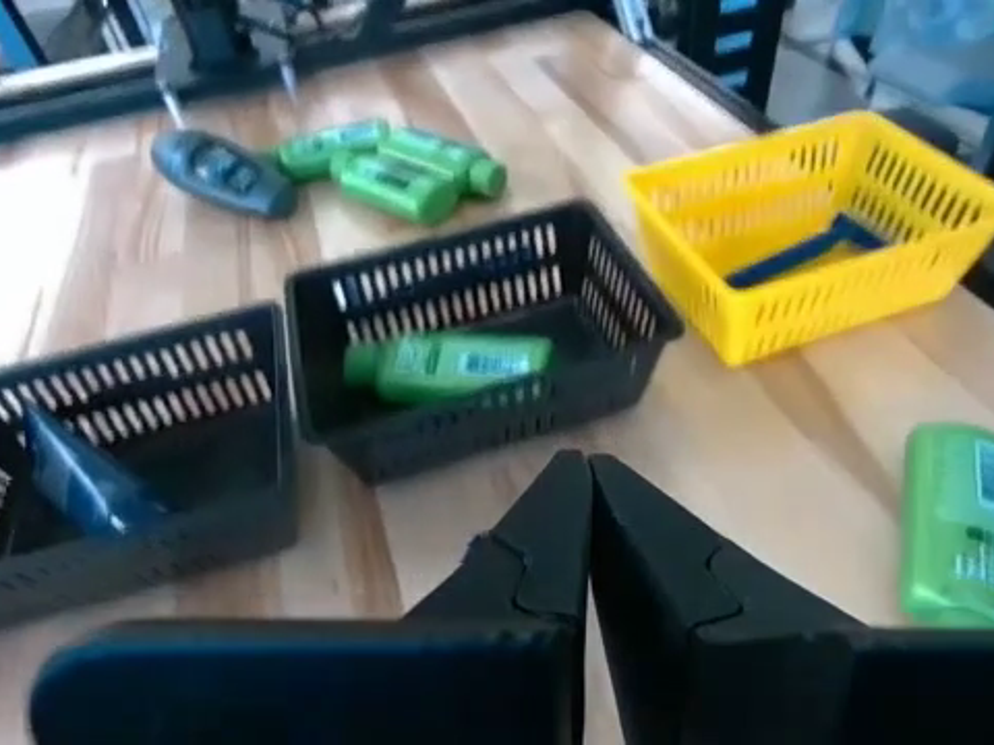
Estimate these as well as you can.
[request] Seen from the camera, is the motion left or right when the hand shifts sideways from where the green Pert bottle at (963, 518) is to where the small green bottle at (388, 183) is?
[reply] Left
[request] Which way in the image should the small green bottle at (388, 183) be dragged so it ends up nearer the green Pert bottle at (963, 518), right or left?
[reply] Right
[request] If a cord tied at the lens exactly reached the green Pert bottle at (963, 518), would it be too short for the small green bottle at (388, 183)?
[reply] Yes
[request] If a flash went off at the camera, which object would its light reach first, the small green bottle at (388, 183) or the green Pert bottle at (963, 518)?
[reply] The green Pert bottle
